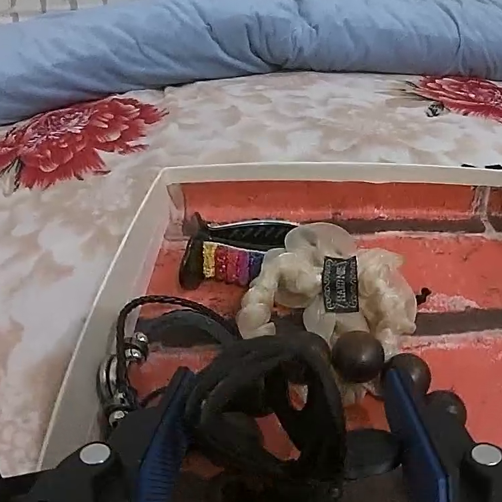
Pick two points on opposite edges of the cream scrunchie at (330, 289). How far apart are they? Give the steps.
Actual span: about 6.6 cm
Opposite edges: (257, 276), (414, 298)
Span in pixels = sqrt((414 - 257)^2 + (298 - 276)^2) = 159 px
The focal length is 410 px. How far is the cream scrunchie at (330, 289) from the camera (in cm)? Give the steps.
Distance = focal length * actual span / span in pixels = 410 * 6.6 / 159 = 17.0 cm
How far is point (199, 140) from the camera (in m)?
0.359
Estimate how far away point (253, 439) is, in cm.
11.5
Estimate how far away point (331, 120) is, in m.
0.390
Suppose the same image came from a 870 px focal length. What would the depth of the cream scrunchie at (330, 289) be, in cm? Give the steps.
Distance = focal length * actual span / span in pixels = 870 * 6.6 / 159 = 36.1 cm
